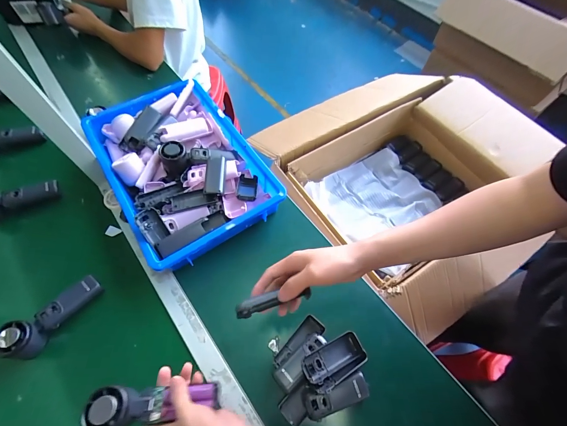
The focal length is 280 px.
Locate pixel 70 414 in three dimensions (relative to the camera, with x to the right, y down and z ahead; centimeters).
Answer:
(-39.8, 37.7, 52.0)

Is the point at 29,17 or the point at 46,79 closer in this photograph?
the point at 46,79

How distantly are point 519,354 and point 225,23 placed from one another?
252.0 centimetres

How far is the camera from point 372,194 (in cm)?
85.4

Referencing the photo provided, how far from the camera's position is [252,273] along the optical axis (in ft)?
2.009

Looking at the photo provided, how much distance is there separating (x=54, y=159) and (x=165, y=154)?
0.437m

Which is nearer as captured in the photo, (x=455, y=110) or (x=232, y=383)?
(x=232, y=383)

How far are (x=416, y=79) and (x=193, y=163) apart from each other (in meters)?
0.765

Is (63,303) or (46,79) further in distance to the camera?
(46,79)

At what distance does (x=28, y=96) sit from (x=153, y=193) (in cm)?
24.5

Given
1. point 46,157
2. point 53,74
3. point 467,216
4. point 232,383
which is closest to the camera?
point 467,216

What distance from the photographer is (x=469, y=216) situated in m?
0.364

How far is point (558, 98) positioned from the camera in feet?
4.487

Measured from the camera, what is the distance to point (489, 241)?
36.5 centimetres

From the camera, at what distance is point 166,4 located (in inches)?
29.98

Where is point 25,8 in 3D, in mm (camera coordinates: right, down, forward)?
(-822, -651, 888)

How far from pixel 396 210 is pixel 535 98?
3.892 feet

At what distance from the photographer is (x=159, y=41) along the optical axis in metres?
0.822

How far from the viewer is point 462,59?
1.497 m

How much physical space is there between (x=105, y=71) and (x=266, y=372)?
0.945m

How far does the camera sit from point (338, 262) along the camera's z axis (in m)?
0.352

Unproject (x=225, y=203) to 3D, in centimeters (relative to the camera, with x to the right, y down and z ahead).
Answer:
(-11.9, -1.9, 57.7)

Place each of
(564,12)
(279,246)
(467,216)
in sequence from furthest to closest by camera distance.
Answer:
(564,12) > (279,246) > (467,216)
